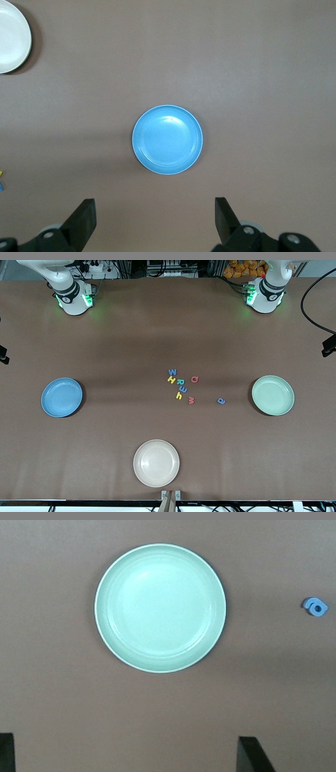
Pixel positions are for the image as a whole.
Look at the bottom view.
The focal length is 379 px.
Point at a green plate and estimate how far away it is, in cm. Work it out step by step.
Location: (160, 609)
Edge pixels: (95, 608), (226, 608)
Apparent size = 226 - 95 = 131 px
Actual size: about 20.1 cm
Distance from the camera = focal length * actual size / apparent size = 379 * 20.1 / 131 = 58.2 cm
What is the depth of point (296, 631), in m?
0.600
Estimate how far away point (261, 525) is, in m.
0.577
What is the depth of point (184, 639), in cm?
60.3
